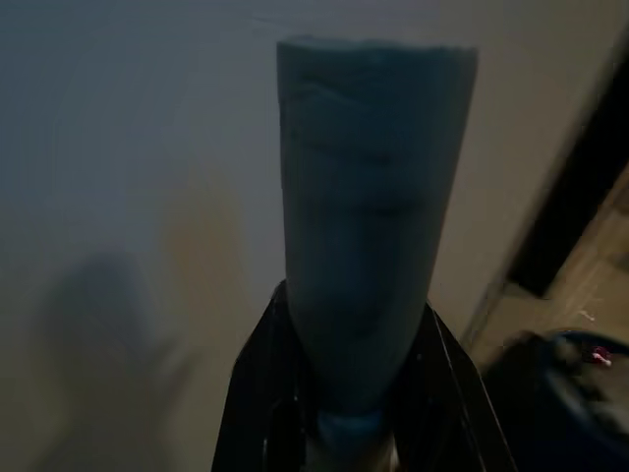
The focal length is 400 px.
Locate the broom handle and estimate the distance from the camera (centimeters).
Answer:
(369, 226), 5.5 centimeters

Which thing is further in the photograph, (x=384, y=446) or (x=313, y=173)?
(x=384, y=446)

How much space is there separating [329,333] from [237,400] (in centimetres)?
1.9

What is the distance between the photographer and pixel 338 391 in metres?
0.07

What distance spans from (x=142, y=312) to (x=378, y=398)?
0.410 feet

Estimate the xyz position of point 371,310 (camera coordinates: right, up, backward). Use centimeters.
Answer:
(0.8, -1.1, -6.1)

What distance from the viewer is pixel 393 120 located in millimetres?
51

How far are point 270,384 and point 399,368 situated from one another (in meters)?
0.02

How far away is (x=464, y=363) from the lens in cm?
7.2

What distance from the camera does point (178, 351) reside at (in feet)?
0.63

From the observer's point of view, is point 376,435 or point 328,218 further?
point 376,435

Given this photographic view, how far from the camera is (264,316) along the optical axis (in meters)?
0.08

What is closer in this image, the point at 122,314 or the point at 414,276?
the point at 414,276

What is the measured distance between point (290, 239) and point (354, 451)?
4.5cm

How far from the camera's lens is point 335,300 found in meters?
0.06

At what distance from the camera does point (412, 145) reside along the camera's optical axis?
53mm

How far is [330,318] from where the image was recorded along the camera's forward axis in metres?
0.06

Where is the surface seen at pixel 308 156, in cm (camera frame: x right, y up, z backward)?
(-0.1, 1.1, -5.5)
